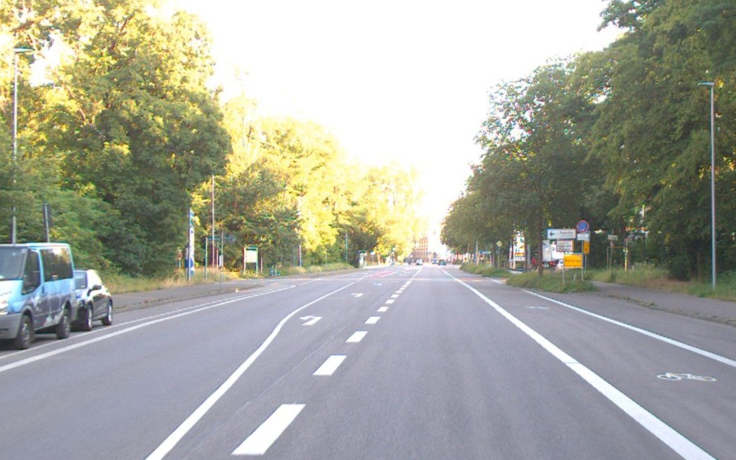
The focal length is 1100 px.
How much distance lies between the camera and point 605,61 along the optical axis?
2038 inches

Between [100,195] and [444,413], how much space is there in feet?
179

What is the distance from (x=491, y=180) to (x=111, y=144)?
2092 centimetres

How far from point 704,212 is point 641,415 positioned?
1580 inches

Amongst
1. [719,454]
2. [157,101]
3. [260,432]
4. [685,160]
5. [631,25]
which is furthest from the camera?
[157,101]

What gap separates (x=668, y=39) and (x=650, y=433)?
49047 millimetres

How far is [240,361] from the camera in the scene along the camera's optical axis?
54.9 feet

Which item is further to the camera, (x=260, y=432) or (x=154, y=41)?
(x=154, y=41)

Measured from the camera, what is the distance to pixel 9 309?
20749 mm

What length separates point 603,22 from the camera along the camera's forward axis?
5897 centimetres

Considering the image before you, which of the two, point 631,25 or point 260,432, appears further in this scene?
point 631,25

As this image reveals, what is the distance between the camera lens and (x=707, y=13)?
35.8m

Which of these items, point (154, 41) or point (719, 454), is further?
point (154, 41)

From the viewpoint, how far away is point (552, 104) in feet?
207

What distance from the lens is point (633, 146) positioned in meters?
51.3

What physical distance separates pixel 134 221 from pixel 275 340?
45917 mm

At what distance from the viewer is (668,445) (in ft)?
29.5

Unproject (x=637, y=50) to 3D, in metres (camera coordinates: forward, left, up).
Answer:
(57.14, -14.14, 8.94)

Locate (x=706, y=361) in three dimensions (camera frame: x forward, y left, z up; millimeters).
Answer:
(16639, -5225, -1940)

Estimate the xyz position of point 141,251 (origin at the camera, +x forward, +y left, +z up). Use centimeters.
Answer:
(6280, 1263, -116)

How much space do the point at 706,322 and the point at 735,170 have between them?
2272 cm

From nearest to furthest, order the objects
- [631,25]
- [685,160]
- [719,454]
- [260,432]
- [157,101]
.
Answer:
1. [719,454]
2. [260,432]
3. [685,160]
4. [631,25]
5. [157,101]

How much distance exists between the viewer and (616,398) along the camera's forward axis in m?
12.0
